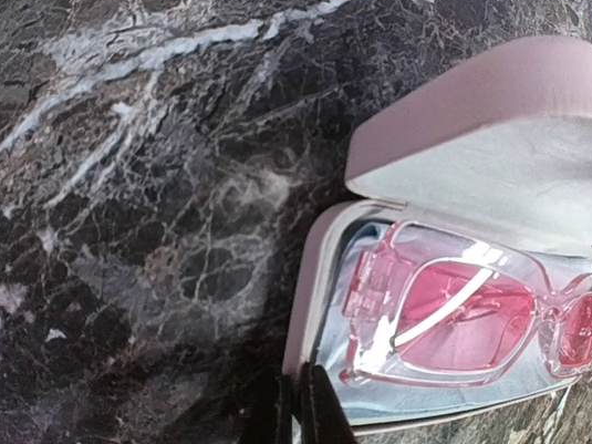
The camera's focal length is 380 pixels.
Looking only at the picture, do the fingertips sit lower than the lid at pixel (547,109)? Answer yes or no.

Yes

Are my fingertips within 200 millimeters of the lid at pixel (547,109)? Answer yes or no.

Yes

